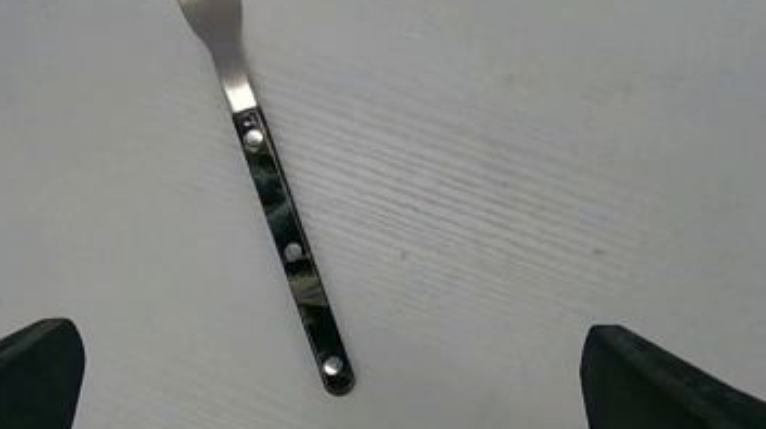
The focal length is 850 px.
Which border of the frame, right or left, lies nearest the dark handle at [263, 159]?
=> left
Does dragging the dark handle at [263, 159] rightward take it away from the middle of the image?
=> no
